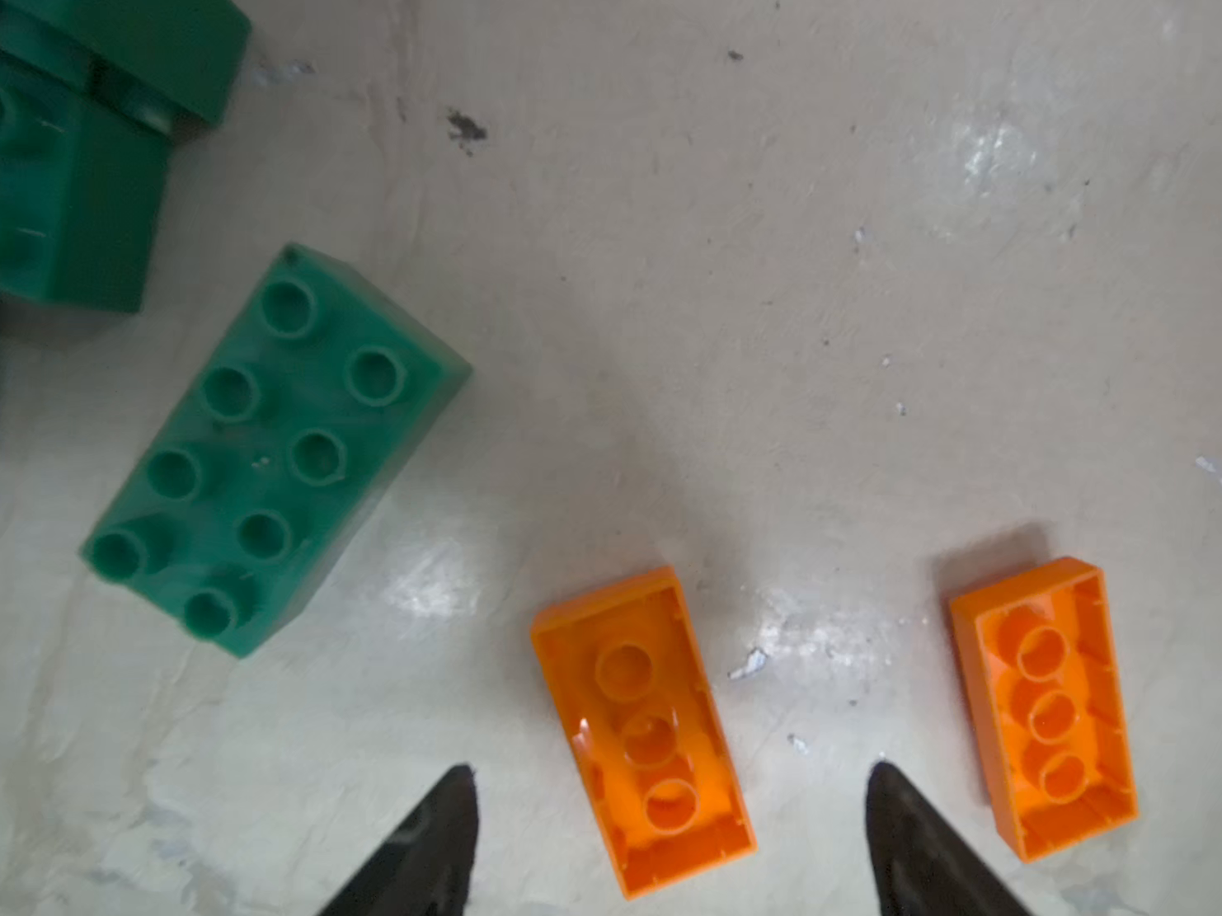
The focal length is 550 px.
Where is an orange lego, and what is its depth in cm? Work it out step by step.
Pixel: (615, 641)
Endpoints: (598, 591), (698, 871)
Apparent size = sqrt((698 - 598)^2 + (871 - 591)^2) = 297 px
Real size ≈ 6.7 cm
Depth = focal length * real size / apparent size = 550 * 6.7 / 297 = 12.4 cm
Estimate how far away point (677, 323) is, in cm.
11.9
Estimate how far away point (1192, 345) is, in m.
0.135
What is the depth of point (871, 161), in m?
0.119
